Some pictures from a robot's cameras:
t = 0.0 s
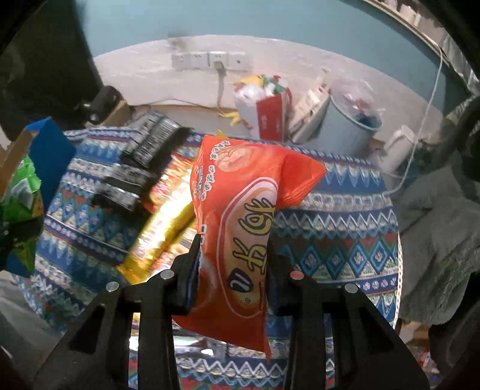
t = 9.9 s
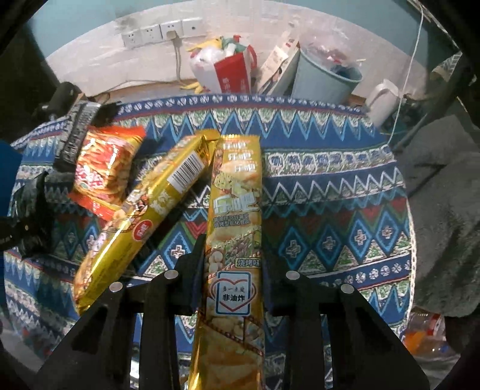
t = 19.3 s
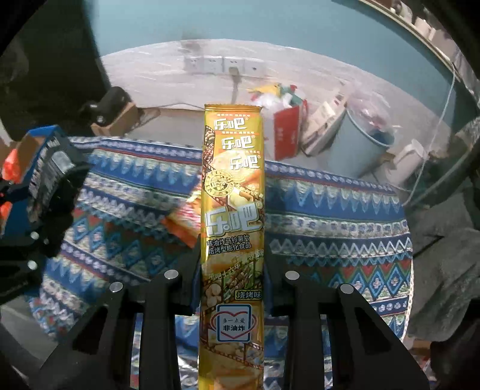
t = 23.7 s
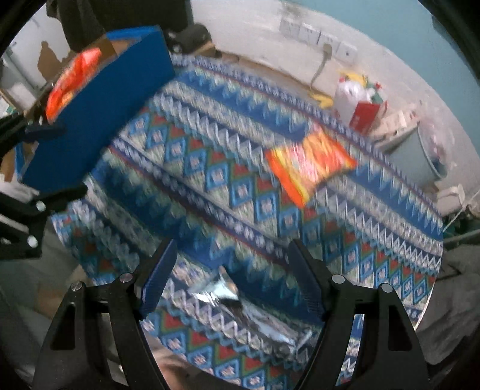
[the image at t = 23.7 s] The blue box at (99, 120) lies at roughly 0.193 m from the camera.
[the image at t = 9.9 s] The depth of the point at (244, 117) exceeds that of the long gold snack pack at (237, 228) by 0.080 m.
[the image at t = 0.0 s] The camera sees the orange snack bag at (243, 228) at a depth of 0.092 m.
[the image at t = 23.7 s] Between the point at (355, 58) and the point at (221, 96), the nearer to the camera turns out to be the point at (221, 96).
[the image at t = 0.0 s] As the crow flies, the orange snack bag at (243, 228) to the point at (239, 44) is 0.762 m.
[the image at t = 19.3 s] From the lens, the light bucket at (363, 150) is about 0.543 m away.
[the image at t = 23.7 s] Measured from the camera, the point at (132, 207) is 0.223 m away.
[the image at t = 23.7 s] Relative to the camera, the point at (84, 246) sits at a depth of 0.205 m.
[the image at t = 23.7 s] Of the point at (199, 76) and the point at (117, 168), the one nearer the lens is the point at (117, 168).
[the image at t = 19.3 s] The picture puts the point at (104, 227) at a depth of 0.234 m.
